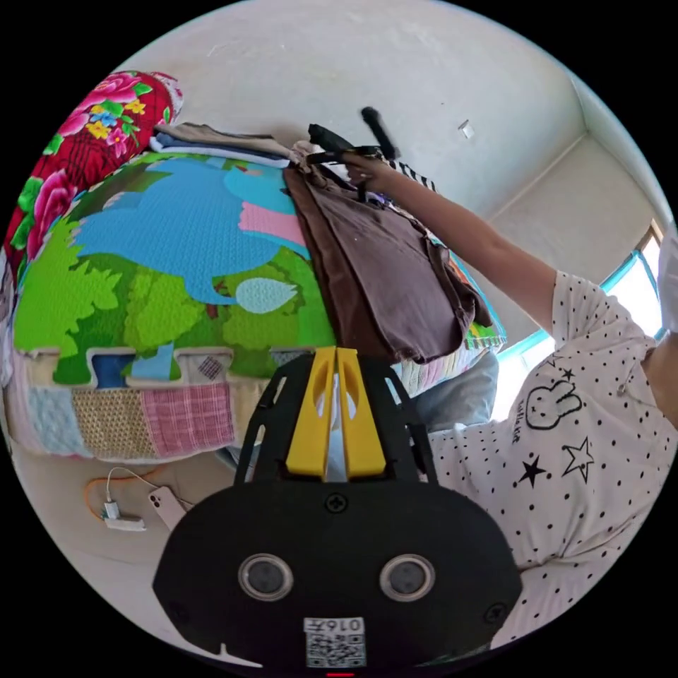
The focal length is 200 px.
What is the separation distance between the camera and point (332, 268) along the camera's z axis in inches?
11.44

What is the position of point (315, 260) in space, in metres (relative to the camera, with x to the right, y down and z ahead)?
(-0.039, -0.126, 0.277)

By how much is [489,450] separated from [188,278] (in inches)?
19.09

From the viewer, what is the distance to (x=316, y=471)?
59 mm

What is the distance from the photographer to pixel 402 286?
0.400 m

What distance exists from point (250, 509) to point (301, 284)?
237 millimetres

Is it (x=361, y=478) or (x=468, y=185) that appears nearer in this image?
(x=361, y=478)

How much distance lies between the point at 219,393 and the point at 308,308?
0.133 meters

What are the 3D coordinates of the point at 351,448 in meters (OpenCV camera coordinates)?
(0.004, 0.037, 0.067)

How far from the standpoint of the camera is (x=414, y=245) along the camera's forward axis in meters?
0.612

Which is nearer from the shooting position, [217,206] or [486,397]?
[217,206]

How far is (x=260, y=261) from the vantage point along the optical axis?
22.1 centimetres

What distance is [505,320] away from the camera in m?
1.511

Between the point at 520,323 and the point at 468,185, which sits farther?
the point at 520,323

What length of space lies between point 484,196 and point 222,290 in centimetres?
206.2

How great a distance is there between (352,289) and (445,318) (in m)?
0.286

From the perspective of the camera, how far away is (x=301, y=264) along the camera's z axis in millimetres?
259

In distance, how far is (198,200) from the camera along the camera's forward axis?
0.210 metres

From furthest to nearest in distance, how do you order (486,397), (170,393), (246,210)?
(486,397), (246,210), (170,393)

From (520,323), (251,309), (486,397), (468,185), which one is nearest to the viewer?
(251,309)

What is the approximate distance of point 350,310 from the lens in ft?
0.889

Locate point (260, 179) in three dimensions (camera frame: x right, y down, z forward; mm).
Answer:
(-191, -389, 347)
